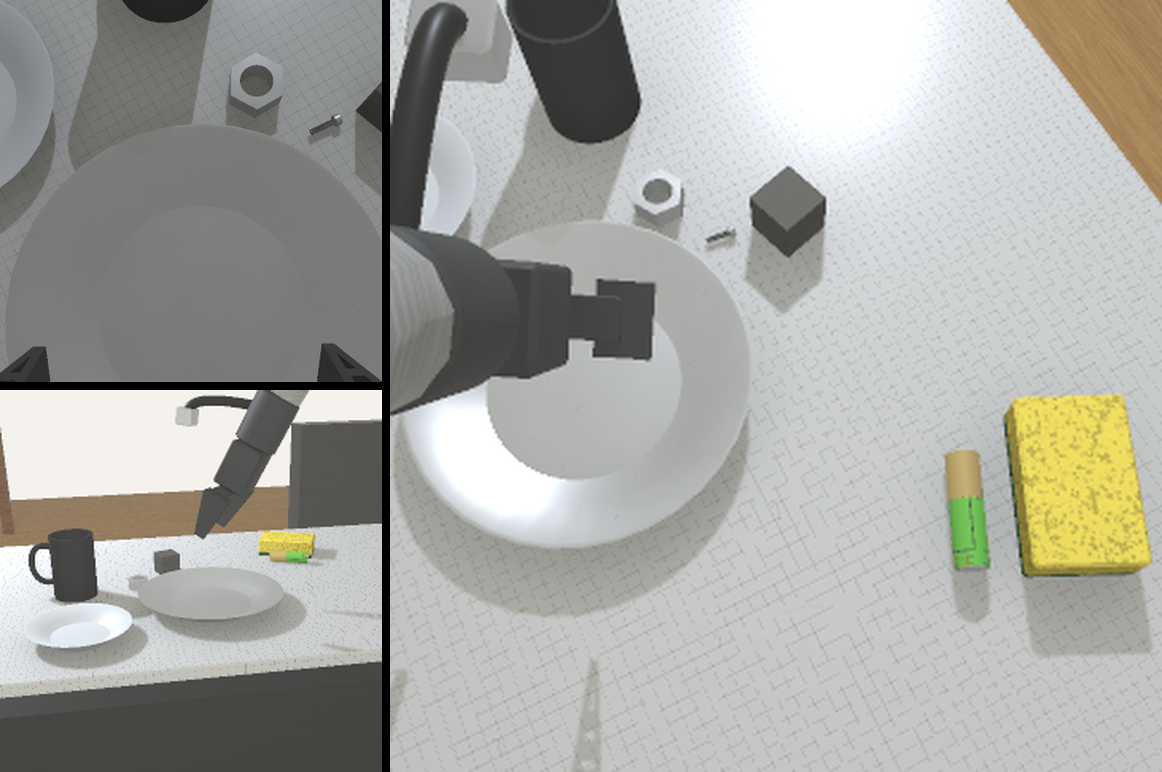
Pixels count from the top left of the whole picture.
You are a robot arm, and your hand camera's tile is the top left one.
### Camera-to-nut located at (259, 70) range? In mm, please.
266 mm.

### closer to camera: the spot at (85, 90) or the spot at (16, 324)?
The spot at (16, 324).

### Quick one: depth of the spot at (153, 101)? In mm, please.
277 mm.

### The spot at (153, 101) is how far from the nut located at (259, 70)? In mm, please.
72 mm.

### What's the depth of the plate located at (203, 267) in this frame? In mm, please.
256 mm.

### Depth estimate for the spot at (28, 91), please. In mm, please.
272 mm.

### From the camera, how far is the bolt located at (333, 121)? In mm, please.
262 mm.

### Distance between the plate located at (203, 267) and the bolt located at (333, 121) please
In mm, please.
123 mm.

